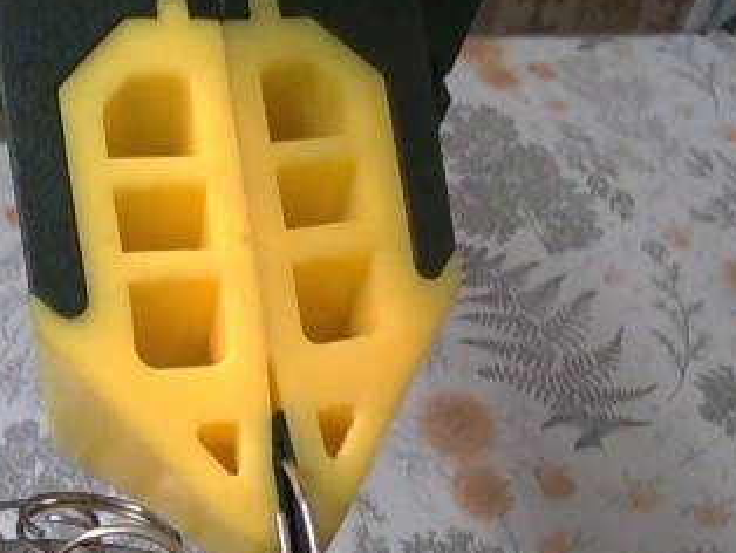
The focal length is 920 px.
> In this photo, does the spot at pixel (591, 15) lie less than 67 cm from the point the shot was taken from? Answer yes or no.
no
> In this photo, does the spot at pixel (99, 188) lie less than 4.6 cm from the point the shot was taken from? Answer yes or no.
no
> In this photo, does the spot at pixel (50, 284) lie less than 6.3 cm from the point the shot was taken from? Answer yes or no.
no
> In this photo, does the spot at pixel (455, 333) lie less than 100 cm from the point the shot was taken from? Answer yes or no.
yes
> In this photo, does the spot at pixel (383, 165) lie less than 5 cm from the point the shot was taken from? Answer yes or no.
no
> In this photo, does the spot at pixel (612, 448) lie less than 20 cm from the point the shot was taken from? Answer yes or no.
no
